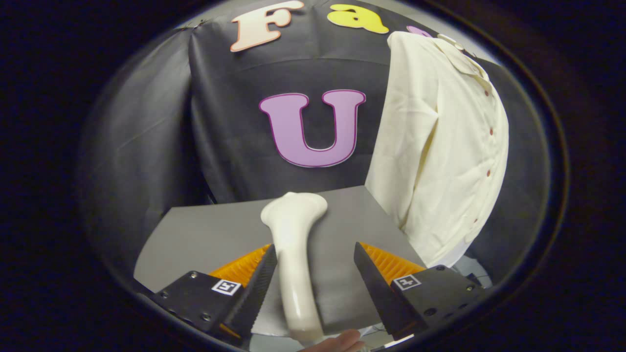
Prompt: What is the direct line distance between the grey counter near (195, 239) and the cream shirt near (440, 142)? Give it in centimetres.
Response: 39.4 centimetres

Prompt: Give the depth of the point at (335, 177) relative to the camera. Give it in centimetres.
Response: 53.7 centimetres

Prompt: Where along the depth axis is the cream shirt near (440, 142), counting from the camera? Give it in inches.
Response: 5.5 inches

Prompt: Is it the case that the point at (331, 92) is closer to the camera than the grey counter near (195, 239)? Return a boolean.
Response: false

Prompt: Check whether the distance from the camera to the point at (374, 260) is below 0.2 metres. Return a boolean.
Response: true

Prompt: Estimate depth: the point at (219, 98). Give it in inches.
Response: 13.0 inches

